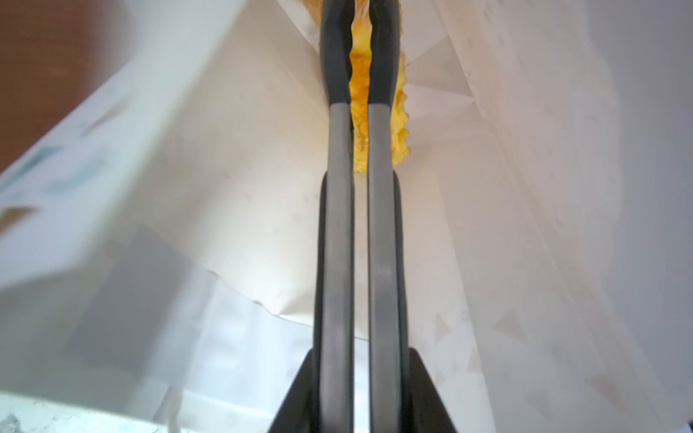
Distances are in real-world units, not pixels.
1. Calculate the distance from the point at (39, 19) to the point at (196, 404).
I'd say 23.3 cm.
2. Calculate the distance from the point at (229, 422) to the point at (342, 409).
I'd say 21.6 cm.
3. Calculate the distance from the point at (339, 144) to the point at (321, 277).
I'd say 3.4 cm.
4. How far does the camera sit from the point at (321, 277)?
Its depth is about 8.0 cm.
